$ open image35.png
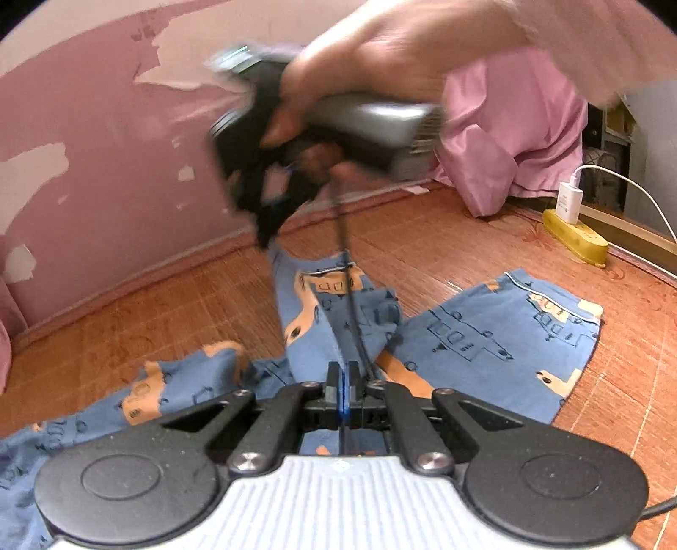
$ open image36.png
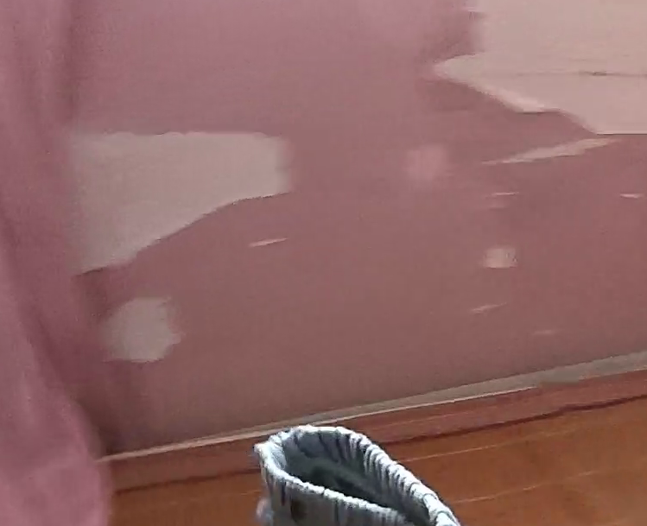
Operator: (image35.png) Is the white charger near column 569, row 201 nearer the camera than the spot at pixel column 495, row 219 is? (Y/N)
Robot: Y
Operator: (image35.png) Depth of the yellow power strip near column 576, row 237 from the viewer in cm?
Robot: about 37.4 centimeters
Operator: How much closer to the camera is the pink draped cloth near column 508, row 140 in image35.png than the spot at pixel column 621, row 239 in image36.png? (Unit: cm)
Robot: 10.6 centimeters
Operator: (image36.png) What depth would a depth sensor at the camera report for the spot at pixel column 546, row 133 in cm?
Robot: about 57.8 centimeters
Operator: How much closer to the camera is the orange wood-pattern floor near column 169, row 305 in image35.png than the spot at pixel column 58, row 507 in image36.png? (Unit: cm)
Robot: 12.3 centimeters
